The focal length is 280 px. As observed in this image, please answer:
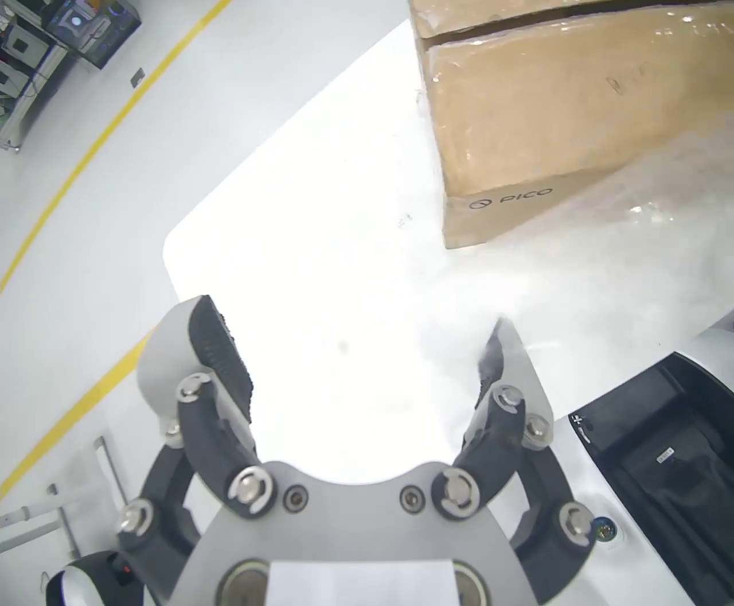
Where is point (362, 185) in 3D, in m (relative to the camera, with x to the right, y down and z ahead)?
(0.008, -0.184, 0.415)

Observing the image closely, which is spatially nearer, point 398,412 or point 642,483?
point 398,412

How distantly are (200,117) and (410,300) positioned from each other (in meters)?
1.681

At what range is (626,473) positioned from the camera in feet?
1.852

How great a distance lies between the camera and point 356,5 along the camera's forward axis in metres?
1.172

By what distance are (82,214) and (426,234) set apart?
7.513 feet

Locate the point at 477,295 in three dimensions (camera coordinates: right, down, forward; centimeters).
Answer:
(15.6, -1.4, 35.2)

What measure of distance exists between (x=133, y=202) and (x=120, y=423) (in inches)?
47.67

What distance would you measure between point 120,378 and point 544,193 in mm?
1907

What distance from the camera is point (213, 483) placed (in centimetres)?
6.5

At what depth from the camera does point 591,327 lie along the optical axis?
312 millimetres

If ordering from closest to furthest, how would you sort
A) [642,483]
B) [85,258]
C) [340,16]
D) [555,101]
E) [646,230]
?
[555,101] → [646,230] → [642,483] → [340,16] → [85,258]

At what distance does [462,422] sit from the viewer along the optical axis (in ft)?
1.125

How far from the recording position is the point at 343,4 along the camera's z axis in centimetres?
119.3

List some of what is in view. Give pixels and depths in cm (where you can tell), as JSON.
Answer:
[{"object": "hazy film", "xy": [631, 241]}, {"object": "box", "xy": [562, 109], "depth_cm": 18.7}]

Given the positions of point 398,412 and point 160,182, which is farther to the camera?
point 160,182

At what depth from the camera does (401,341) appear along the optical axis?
1.236 feet

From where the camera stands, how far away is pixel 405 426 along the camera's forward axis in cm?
36.3
